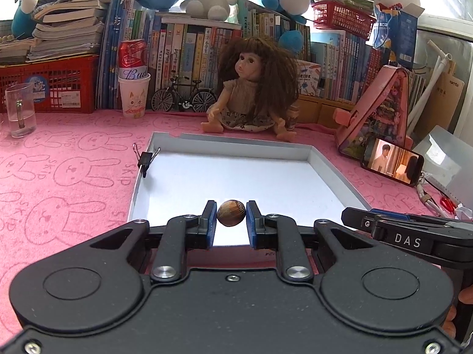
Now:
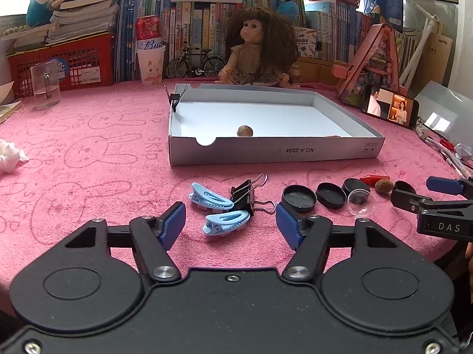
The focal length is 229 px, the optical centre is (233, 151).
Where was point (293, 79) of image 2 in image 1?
[289, 122]
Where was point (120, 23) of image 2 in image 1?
[105, 44]
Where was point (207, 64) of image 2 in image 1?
[196, 97]
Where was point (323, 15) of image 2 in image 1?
[330, 49]
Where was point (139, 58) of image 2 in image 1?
[121, 88]
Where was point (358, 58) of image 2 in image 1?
[364, 104]
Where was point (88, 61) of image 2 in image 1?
[68, 83]
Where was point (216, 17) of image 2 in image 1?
[210, 44]
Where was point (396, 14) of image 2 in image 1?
[408, 49]
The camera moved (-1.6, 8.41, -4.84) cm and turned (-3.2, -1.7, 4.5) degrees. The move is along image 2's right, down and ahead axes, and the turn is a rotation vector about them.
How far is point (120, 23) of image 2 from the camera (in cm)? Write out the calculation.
In image 1: (105, 44)
Lens distortion: too large to triangulate
Depth ≈ 48.9 cm
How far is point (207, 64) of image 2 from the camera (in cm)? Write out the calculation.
In image 1: (196, 97)
Lens distortion: too large to triangulate
Depth ≈ 61.4 cm
